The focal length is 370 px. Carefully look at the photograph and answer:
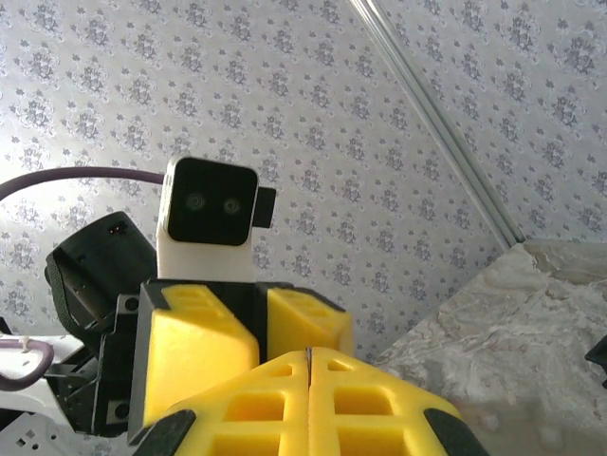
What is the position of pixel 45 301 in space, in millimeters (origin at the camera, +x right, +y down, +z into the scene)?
(-479, 135, 678)

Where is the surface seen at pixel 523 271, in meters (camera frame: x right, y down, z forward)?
(0.400, 0.078, 0.673)

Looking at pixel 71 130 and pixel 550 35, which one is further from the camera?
pixel 71 130

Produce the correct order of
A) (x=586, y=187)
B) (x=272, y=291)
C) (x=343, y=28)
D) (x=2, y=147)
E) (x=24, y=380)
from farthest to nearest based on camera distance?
(x=343, y=28) → (x=2, y=147) → (x=586, y=187) → (x=24, y=380) → (x=272, y=291)

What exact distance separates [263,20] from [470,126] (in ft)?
1.530

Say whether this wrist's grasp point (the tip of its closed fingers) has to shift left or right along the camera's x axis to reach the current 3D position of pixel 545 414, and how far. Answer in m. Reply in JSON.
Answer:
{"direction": "right", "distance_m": 0.269}

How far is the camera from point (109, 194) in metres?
0.693

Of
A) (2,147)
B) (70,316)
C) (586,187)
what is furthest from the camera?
(2,147)

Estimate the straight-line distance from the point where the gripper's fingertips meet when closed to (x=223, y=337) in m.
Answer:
0.028

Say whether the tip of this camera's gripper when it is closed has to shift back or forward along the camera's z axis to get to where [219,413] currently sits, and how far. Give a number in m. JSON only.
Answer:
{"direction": "back", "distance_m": 0.029}

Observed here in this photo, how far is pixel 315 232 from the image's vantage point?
76.2 cm

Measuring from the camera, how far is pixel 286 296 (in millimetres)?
162

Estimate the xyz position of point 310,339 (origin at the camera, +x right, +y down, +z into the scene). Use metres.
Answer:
(0.002, 0.039, 0.130)

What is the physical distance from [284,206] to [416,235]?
0.965 feet

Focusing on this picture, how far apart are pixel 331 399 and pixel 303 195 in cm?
69.6

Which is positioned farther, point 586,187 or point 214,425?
point 586,187

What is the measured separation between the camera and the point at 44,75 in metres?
0.670

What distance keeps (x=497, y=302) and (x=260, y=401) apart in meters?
0.673

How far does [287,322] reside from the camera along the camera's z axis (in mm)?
148

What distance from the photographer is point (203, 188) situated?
0.181 m

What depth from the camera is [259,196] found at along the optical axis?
19.5 centimetres

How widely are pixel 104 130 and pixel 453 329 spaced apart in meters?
0.735

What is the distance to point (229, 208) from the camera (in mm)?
188

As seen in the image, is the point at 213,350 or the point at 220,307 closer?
the point at 213,350

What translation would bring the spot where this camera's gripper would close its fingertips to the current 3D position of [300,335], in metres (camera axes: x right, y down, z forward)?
(-0.003, 0.004, 0.044)

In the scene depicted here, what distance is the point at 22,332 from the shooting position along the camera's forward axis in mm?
673

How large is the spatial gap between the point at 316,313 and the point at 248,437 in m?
0.087
